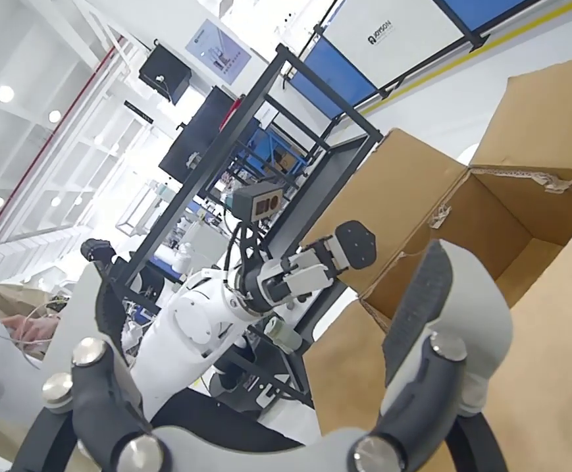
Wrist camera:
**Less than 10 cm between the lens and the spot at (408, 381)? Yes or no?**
yes

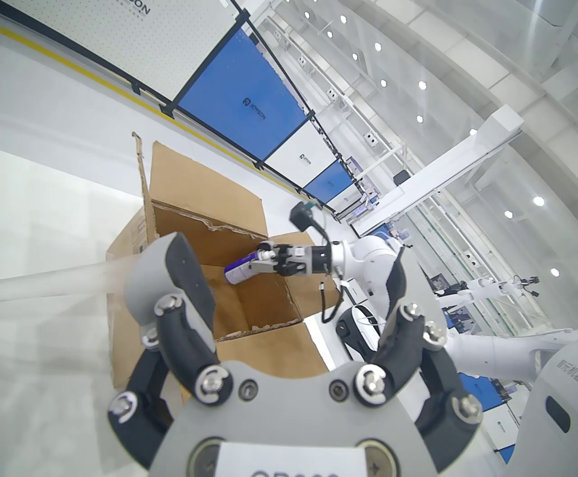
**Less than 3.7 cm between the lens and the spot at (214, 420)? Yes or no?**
no

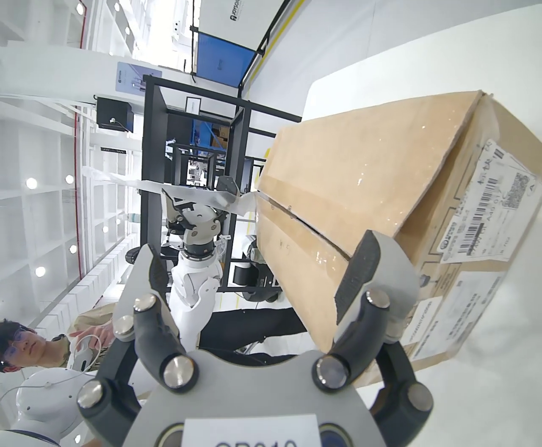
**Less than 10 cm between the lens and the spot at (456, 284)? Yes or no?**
no

